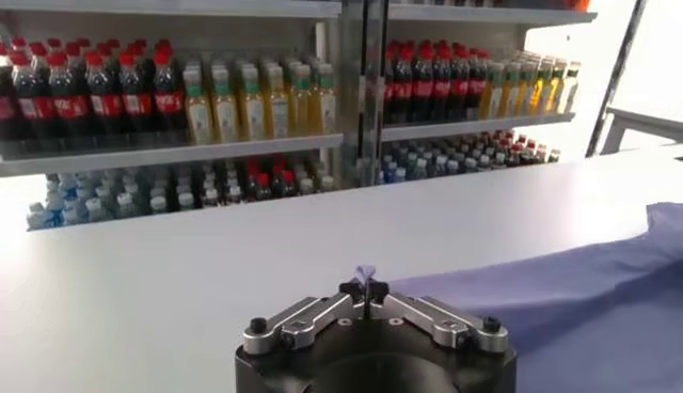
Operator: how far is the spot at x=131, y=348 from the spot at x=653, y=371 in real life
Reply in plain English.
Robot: About 0.433m.
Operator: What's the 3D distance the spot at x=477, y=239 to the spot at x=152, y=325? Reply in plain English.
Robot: roughly 0.379m
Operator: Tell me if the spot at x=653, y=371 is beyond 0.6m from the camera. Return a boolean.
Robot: false
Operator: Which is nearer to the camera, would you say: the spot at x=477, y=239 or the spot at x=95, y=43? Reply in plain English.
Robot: I'd say the spot at x=477, y=239.
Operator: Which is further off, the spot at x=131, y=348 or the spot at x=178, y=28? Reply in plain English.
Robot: Probably the spot at x=178, y=28.
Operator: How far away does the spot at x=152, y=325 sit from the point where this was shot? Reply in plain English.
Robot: That's 0.317m.
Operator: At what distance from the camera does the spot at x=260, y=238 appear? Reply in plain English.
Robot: Maybe 0.442m.
